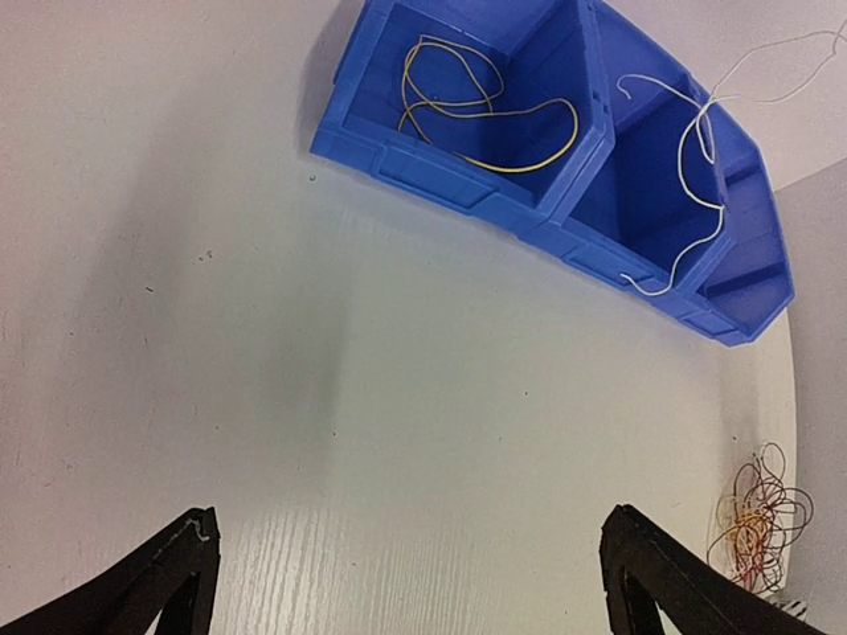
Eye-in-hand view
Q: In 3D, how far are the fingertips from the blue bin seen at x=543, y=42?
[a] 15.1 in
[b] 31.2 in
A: a
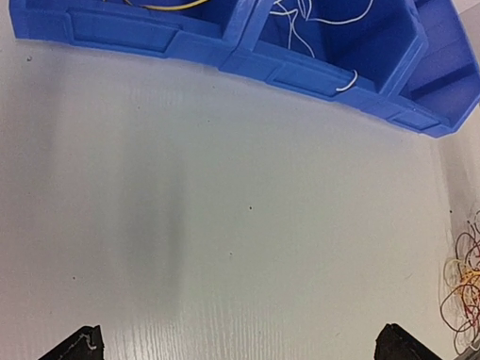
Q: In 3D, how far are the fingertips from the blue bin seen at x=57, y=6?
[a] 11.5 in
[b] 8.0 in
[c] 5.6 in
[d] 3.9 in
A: b
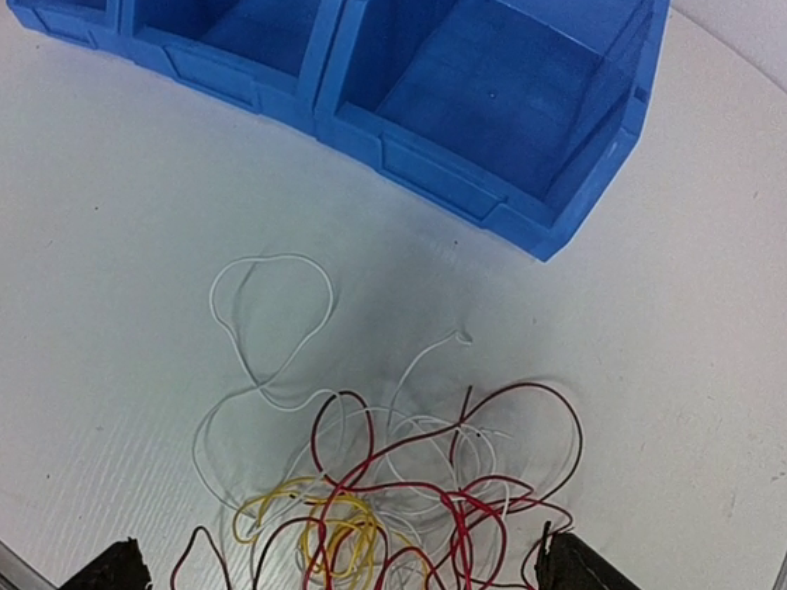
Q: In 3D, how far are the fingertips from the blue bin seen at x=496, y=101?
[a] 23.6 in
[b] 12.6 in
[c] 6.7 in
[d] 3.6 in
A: b
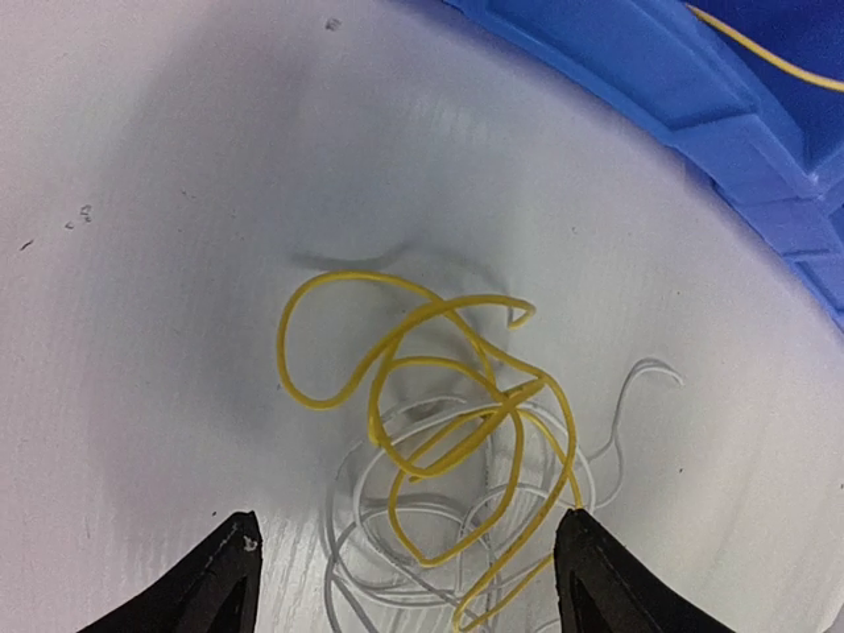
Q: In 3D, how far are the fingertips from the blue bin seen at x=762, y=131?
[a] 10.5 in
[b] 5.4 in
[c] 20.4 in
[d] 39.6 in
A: b
